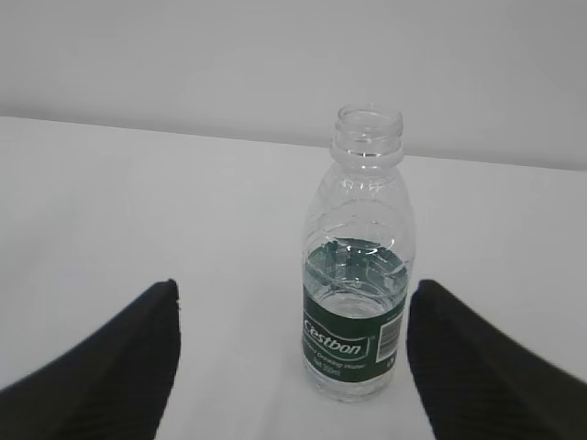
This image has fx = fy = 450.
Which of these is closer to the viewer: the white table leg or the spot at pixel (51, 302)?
I don't see any white table leg in this image.

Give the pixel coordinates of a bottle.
(359, 275)

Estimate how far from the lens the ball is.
There isn't a ball in this view.

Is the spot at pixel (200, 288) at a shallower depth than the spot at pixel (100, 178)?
Yes.

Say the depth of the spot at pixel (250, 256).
37.8 centimetres.

